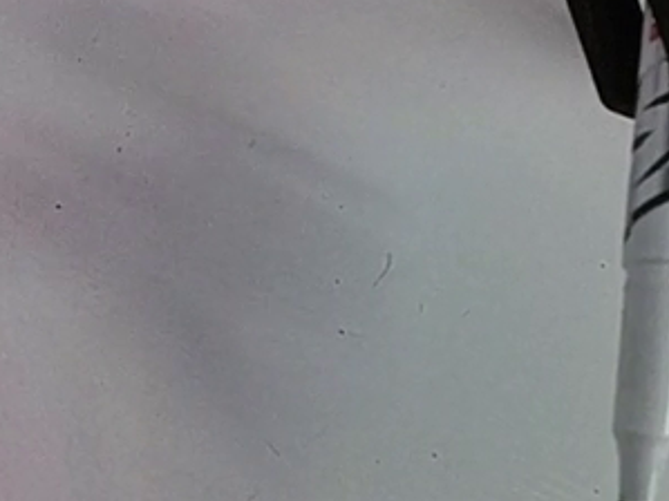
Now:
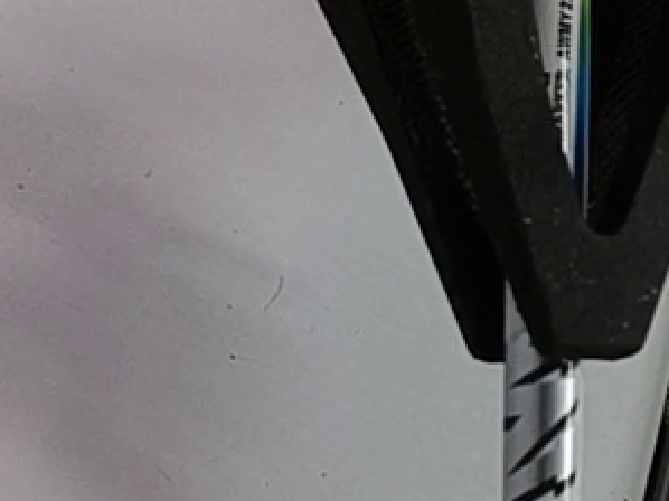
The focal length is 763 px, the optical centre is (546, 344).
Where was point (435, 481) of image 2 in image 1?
[544, 466]
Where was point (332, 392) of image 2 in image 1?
[442, 372]
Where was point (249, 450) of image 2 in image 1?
[359, 426]
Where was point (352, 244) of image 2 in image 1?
[459, 227]
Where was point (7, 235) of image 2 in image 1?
[106, 198]
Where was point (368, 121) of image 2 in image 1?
[470, 106]
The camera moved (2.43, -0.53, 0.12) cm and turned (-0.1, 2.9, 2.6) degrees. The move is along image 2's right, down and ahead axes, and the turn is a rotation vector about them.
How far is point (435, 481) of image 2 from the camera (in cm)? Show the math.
In image 1: (544, 466)
Lens distortion: small
Corrected for the turn = (544, 466) rotated by (0.1, -2.9, -2.6) degrees = (511, 466)
Shift in x = 511 − 435 = 76 px
Pixels from centre = 511 − 546 = -35 px
Depth = (focal length × move right − pixels from centre × move ahead) / shift = (763 × 2.43 − (-35) × 0.12) / 76 = (1854.09 − (-4.2)) / 76 = 1858.29 / 76 = 24.5 cm
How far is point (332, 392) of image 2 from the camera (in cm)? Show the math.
In image 1: (442, 372)
Lens distortion: too large to triangulate
Estimated depth ≈ 24.3 cm
